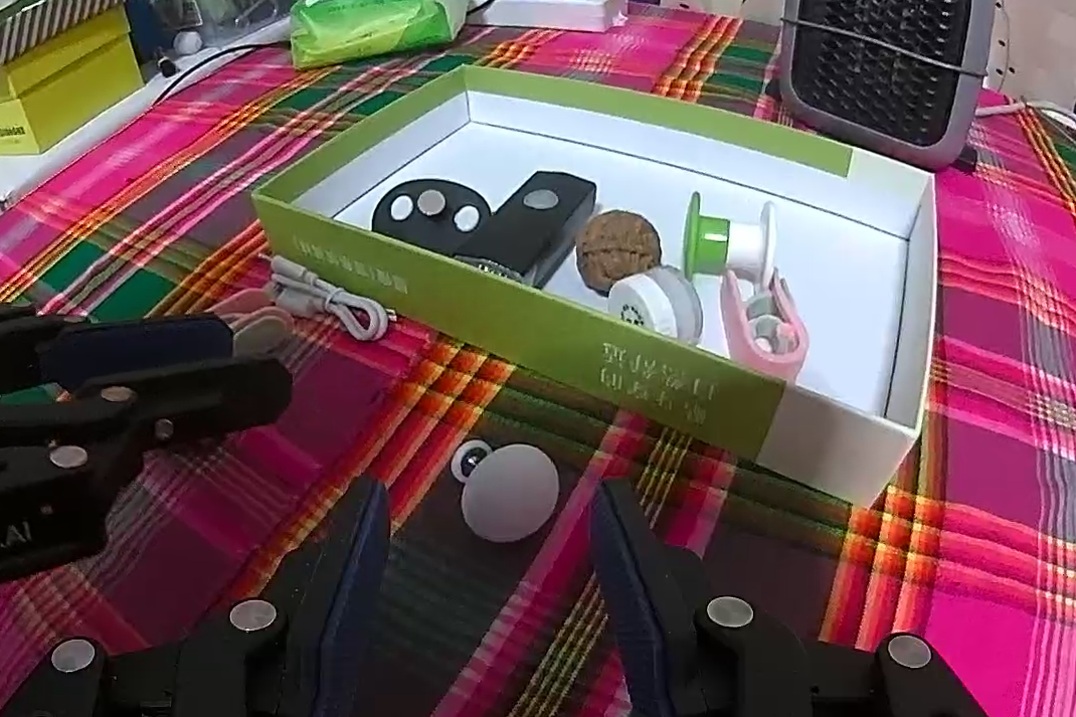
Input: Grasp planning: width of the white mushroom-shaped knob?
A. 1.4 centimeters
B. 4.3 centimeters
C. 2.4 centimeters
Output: C
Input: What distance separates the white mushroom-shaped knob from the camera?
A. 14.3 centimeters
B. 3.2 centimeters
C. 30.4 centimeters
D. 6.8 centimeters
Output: A
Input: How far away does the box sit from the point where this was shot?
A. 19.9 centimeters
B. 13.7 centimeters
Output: B
